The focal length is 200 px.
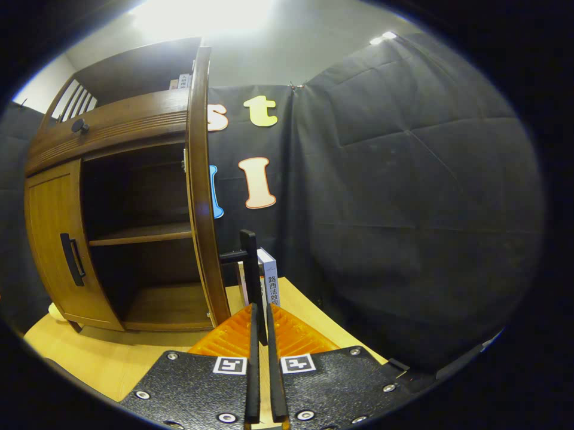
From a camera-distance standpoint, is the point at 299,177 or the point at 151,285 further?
the point at 299,177

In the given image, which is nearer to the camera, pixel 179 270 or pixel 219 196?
pixel 179 270

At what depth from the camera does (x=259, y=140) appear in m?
1.12

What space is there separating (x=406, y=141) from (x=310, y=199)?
597 mm

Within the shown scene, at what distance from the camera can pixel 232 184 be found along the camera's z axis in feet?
3.61

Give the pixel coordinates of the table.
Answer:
[90,364]

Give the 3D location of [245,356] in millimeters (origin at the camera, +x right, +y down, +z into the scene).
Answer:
(-16, 76, 65)

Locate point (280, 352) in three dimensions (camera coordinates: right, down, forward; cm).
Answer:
(0.0, 7.6, 7.1)

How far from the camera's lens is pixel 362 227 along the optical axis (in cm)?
70.9

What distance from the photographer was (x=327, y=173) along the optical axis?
88.0 cm

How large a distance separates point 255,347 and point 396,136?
72.2 cm

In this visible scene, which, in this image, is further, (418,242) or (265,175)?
(265,175)

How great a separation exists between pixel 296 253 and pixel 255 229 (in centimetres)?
30.6

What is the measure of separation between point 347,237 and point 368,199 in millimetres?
203

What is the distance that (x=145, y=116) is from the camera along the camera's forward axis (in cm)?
27.6

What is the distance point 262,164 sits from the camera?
113.4 cm

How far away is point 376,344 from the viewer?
1.844 feet

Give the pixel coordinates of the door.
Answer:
(202, 197)

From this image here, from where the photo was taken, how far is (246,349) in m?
0.07
